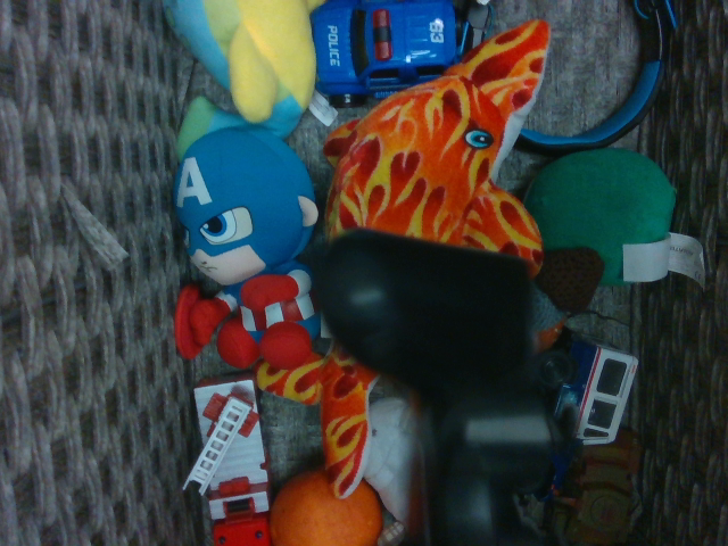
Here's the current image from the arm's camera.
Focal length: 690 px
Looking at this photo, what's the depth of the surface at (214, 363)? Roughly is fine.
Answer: Somewhere near 15 in.
